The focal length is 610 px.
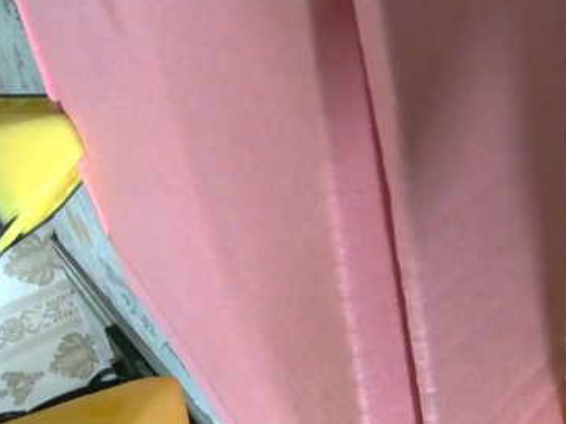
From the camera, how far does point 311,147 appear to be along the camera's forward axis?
0.236ft

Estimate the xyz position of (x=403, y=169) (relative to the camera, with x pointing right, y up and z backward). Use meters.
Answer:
(0.013, 0.005, -0.065)

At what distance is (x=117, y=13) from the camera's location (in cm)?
13.0

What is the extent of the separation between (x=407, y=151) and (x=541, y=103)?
1.9cm

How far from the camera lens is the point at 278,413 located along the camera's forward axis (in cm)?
13.6

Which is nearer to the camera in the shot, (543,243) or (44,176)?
(543,243)

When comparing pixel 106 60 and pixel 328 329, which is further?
pixel 106 60

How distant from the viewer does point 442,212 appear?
0.226ft

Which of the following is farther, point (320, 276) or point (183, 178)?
point (183, 178)

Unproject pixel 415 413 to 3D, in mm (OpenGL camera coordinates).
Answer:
(19, -28, -86)

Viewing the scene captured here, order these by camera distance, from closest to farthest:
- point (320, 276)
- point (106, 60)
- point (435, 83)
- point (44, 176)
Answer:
point (435, 83) → point (320, 276) → point (106, 60) → point (44, 176)

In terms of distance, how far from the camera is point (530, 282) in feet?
0.261

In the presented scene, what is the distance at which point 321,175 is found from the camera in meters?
0.072

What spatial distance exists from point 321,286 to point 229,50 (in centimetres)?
3.4

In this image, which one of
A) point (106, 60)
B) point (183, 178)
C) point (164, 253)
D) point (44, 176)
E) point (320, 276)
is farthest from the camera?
point (44, 176)

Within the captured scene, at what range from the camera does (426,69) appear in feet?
0.201

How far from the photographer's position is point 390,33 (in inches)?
2.30

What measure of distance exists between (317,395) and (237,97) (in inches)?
2.01

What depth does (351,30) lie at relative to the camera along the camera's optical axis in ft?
0.200

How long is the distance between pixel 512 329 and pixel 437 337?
13 mm

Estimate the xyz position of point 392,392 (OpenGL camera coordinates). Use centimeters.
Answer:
(1.5, -2.5, -8.4)

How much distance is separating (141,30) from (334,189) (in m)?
0.068

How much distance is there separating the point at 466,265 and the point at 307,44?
3.3 cm
